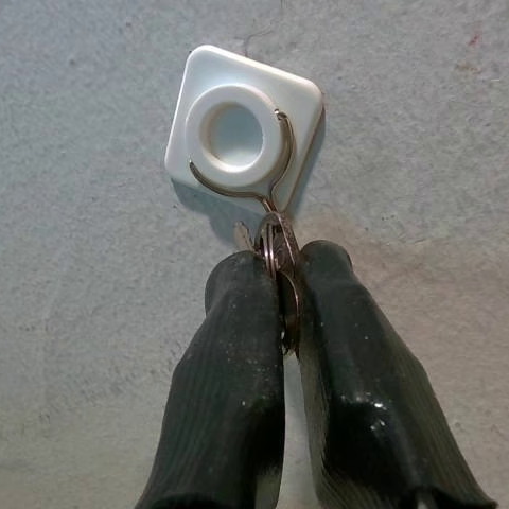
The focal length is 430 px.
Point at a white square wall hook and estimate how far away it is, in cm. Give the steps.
Location: (246, 121)
Edges: (176, 108), (306, 154)
Apparent size = √((306 - 176)² + (154 - 108)²) = 138 px
True size ≈ 4.1 cm
Distance = focal length · true size / apparent size = 430 · 4.1 / 138 = 12.8 cm
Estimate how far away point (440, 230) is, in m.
0.12
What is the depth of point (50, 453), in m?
0.21
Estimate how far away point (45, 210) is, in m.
0.16
